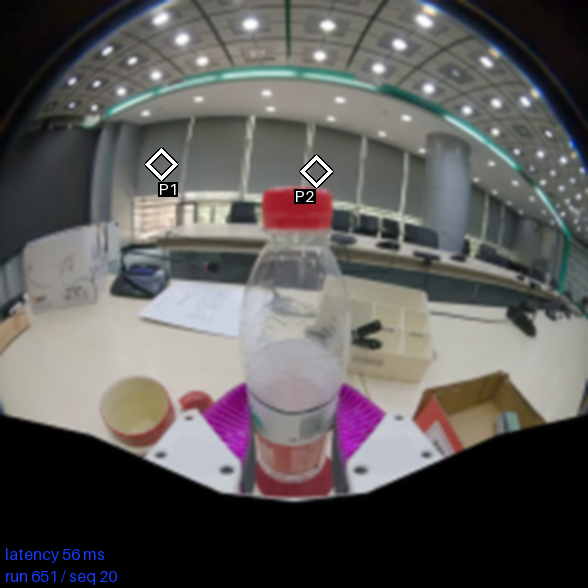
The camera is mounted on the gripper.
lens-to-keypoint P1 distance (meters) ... 3.59
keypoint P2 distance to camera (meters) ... 4.43
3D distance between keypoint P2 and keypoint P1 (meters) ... 3.35
